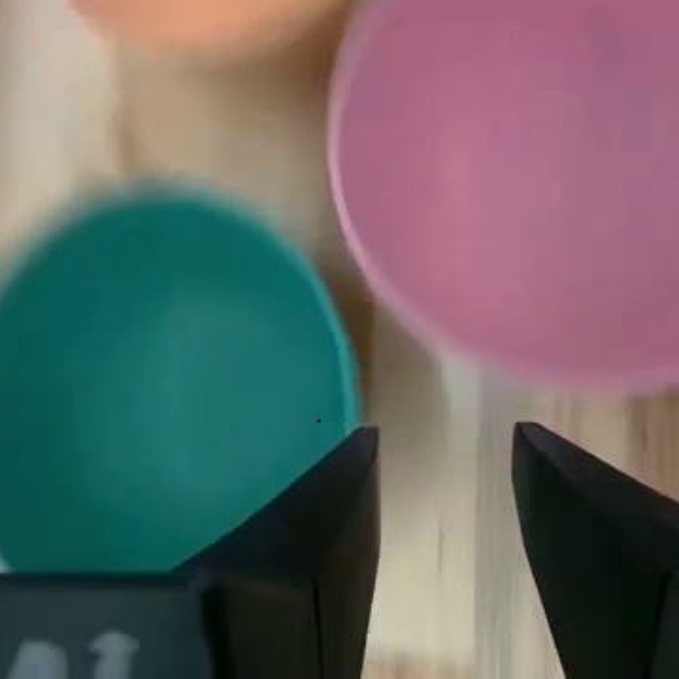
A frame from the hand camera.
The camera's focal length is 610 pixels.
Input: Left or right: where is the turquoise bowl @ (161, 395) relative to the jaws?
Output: For the turquoise bowl @ (161, 395), it's left.
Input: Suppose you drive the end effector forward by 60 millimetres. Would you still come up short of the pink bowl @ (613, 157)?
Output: yes
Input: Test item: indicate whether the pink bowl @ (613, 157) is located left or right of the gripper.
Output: For the pink bowl @ (613, 157), it's right.
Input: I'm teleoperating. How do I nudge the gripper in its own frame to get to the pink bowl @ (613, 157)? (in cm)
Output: It's 7.1 centimetres right, 4.4 centimetres up and 13.2 centimetres forward.
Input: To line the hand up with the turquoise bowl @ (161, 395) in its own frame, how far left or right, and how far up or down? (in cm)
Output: Shift 10.9 centimetres left and 5.5 centimetres down.
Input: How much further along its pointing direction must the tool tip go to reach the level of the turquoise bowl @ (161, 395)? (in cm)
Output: Something like 14.4 centimetres.
